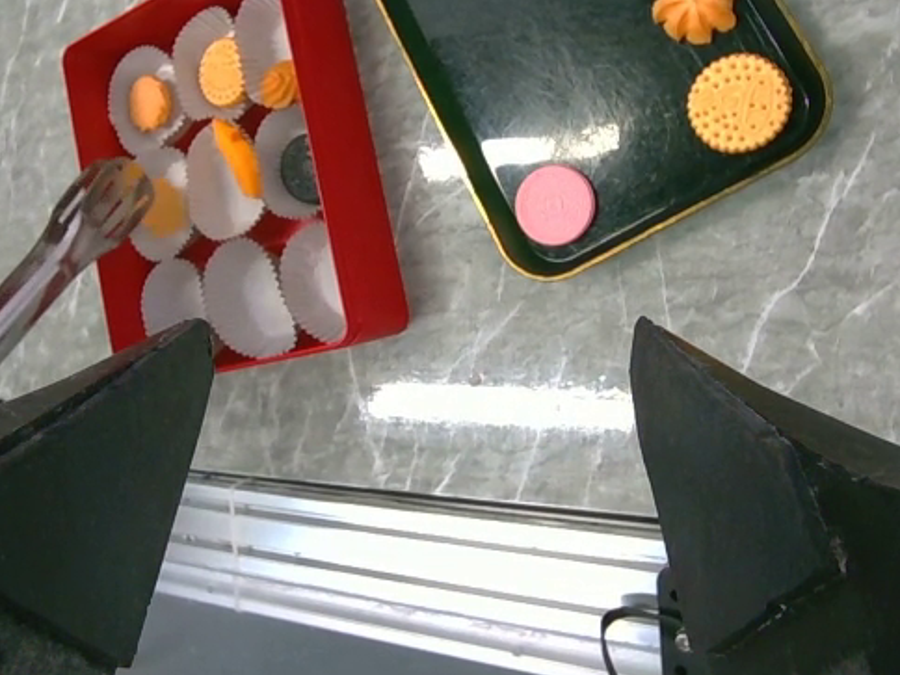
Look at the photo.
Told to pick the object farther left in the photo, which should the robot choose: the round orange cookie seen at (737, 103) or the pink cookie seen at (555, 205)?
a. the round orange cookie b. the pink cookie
b

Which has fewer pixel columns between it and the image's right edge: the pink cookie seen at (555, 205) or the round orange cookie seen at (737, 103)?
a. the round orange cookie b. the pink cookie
a

